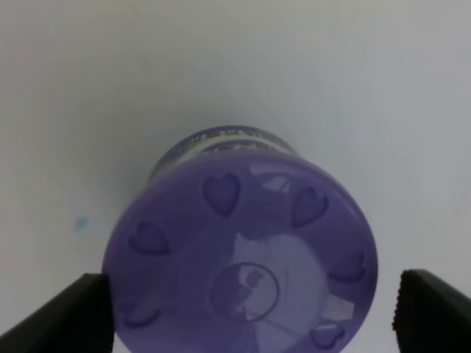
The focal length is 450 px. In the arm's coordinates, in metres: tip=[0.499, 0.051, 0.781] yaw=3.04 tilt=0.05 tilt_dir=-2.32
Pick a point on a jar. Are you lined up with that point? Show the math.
Jar: pixel (243, 258)
Going straight down, the gripper lands at: (251, 288)
Error right in the image: about -0.003 m
Error up in the image: about 0.015 m
Image right, in the arm's axes = (cos(yaw), sin(yaw)) = (cos(3.04), sin(3.04)) = (-0.995, 0.101)
Image up, in the arm's axes = (-sin(yaw), cos(yaw)) = (-0.101, -0.995)
Move = error right * image right + error up * image up = -0.003 * (-0.995, 0.101) + 0.015 * (-0.101, -0.995) = (0.001, -0.015) m
Goal = tip + move = (0.499, 0.051) + (0.001, -0.015) = (0.500, 0.036) m
Length of the move = sqrt(0.001^2 + (-0.015)^2) = 0.015 m
Lined up (within 0.02 m)? 0.015 < 0.02, so yes
